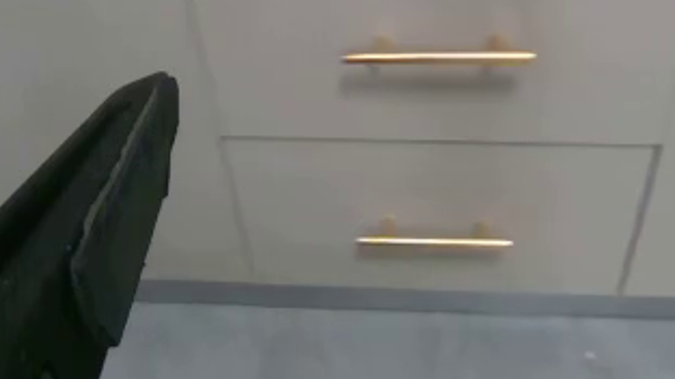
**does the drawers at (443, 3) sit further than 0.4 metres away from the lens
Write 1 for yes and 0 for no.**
1

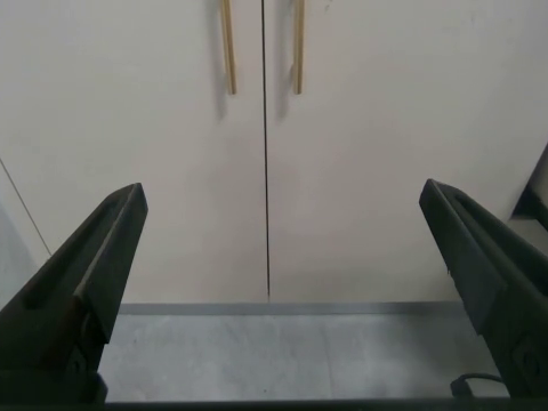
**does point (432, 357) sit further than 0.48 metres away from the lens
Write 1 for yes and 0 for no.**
1

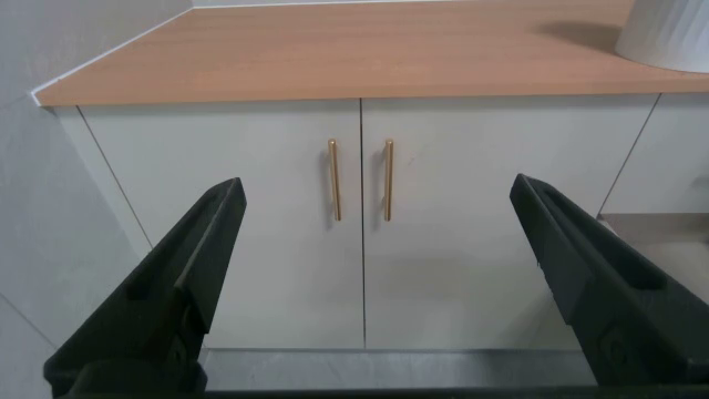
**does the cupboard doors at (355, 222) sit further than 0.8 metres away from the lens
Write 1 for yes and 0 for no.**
0

